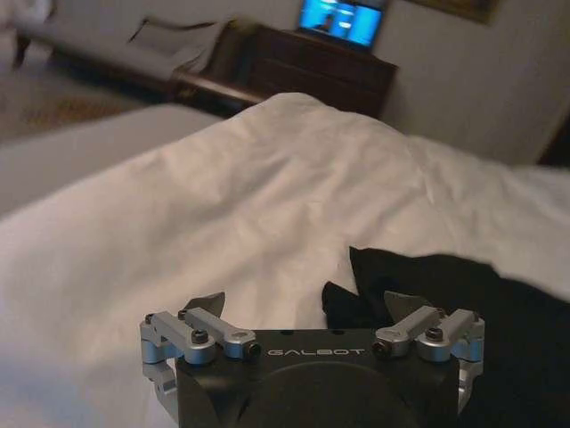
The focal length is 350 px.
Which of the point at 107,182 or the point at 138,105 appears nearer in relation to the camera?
the point at 107,182

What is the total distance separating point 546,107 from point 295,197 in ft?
11.597

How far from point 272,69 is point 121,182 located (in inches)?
107.94

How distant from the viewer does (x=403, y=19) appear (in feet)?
9.779

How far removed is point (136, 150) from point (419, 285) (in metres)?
0.849

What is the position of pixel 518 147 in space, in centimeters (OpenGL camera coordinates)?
(213.9, 65.9, -323.1)

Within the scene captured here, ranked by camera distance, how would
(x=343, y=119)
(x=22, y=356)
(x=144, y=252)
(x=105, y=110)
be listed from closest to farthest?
(x=22, y=356) < (x=144, y=252) < (x=343, y=119) < (x=105, y=110)

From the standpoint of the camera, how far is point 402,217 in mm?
562

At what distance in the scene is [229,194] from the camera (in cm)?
45.2

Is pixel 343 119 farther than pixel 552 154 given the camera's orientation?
No

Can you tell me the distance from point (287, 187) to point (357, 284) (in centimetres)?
22.8

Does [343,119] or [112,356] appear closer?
[112,356]

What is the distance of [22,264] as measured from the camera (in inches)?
8.71

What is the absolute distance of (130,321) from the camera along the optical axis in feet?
0.781

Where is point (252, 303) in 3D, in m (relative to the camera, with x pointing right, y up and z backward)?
(-0.030, -0.073, -0.304)

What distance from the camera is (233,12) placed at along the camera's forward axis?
3154mm

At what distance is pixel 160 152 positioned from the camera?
1.540 ft

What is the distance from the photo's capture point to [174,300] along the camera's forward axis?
274 mm

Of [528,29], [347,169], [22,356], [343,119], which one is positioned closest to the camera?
[22,356]

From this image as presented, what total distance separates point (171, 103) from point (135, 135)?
1.788ft

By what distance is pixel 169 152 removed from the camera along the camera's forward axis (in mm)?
478

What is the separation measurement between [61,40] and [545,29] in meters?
3.904

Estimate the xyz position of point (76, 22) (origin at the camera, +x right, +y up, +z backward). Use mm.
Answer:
(-2057, 1908, -3392)
